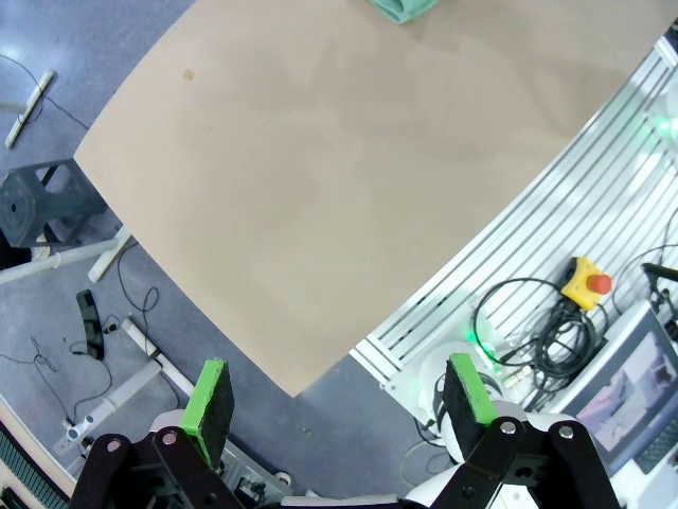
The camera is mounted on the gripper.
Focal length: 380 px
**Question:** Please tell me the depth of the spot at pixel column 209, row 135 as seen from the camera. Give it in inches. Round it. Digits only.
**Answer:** 22

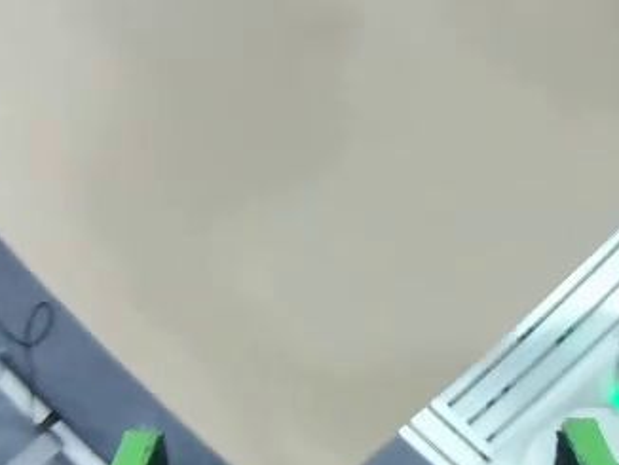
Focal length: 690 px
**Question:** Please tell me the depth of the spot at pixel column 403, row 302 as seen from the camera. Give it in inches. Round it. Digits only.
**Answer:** 21

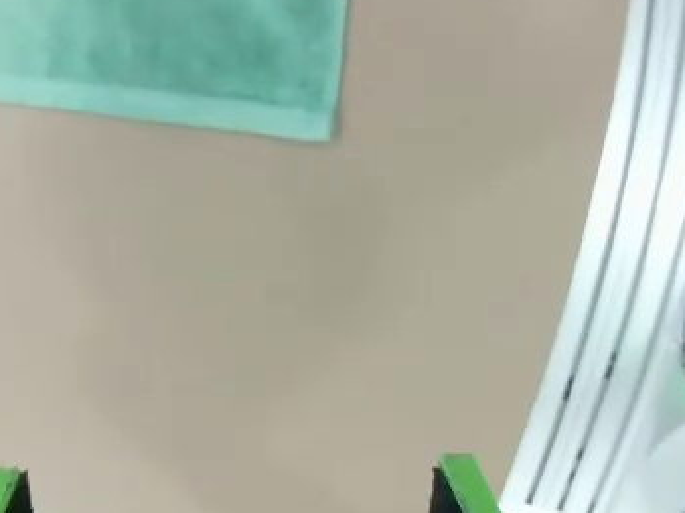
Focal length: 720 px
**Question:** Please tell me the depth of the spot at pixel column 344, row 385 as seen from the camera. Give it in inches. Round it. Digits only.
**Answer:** 18

